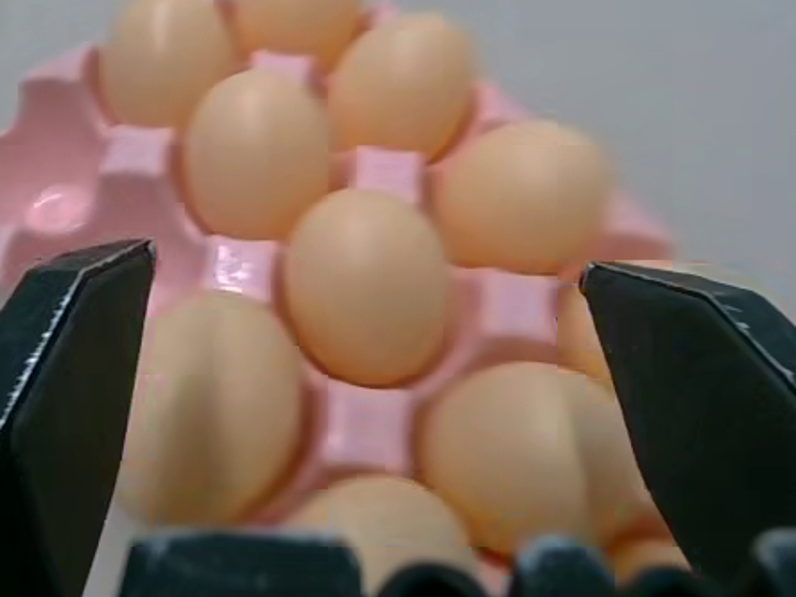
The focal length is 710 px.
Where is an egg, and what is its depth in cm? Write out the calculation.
Pixel: (366, 271)
Edges: (365, 190), (365, 386)
Apparent size = 386 - 190 = 196 px
True size ≈ 4.4 cm
Distance from the camera = focal length * true size / apparent size = 710 * 4.4 / 196 = 15.9 cm
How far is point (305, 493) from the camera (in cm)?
14.4
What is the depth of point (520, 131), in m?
0.177
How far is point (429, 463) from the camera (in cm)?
14.4
